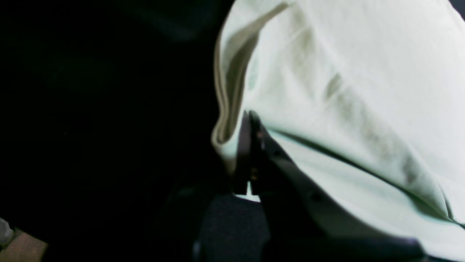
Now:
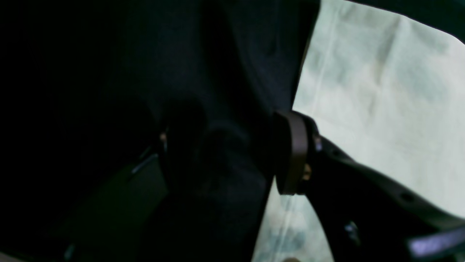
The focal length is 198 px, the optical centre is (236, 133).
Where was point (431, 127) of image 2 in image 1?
out of view
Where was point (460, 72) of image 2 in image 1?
out of view
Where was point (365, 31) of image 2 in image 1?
out of view
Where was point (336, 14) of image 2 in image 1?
out of view
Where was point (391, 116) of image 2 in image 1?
out of view
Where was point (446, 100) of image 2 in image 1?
out of view
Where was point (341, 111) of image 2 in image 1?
out of view
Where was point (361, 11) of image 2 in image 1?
out of view
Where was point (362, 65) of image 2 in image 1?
out of view
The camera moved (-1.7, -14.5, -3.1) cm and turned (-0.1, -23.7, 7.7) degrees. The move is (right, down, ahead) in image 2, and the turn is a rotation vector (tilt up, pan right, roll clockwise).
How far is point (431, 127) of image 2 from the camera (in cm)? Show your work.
Same point in image 1: out of view, so can't triangulate
Depth by eye ≈ 15.9 cm
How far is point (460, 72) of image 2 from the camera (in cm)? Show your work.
Same point in image 1: out of view, so can't triangulate
Depth by eye ≈ 16.0 cm
